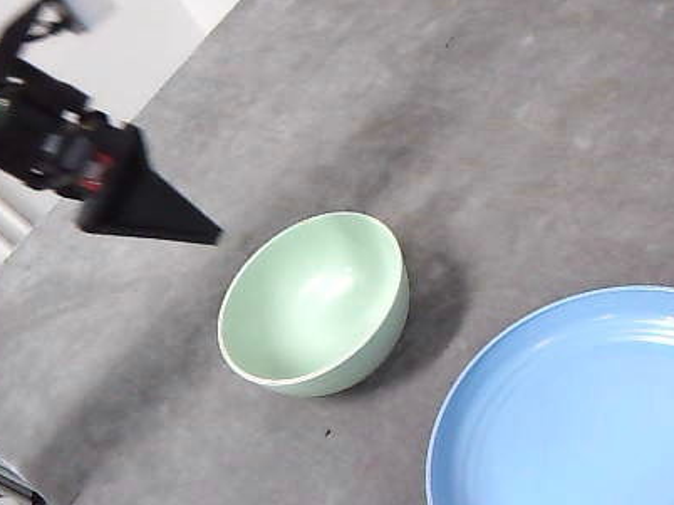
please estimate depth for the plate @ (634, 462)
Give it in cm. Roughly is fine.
Roughly 39 cm.
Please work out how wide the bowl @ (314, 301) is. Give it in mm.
133 mm or so.
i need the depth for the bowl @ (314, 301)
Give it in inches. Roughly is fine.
Looks like 22 in.
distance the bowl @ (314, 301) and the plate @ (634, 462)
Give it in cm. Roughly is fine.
About 26 cm, straight-line.
